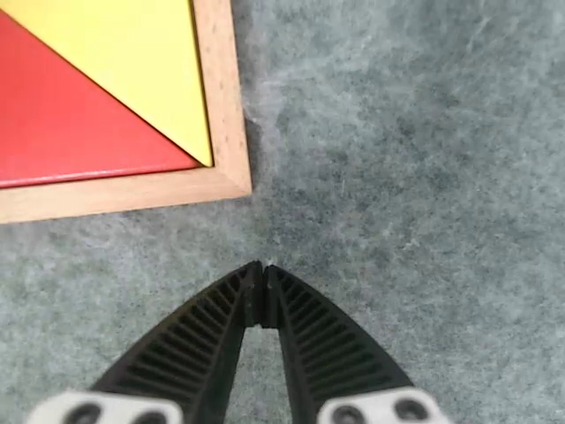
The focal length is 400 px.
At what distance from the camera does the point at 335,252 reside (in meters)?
0.133

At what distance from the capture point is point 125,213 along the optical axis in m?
0.125

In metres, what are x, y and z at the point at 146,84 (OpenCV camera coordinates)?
(-0.040, -0.035, 0.111)

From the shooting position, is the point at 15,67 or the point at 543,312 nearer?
the point at 15,67

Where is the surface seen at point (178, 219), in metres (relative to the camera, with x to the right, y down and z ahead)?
(-0.035, 0.002, 0.127)

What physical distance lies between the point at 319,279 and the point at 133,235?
0.203 ft

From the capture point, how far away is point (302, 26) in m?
0.120

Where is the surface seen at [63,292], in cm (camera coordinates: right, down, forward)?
(-7.3, 2.6, 12.8)

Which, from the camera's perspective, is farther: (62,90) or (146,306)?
(146,306)

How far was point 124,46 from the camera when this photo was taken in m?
0.108

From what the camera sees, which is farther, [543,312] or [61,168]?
[543,312]

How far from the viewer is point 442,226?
134mm

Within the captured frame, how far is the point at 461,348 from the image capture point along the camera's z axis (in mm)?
142

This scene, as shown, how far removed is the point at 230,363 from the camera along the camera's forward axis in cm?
10.2

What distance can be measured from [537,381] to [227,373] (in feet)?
0.391

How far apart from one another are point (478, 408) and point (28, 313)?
0.159 metres

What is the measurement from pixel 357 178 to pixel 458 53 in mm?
50

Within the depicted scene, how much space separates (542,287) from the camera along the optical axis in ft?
0.462

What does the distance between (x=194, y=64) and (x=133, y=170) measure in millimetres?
34

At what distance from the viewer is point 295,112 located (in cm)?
12.4

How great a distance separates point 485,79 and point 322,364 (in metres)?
0.102
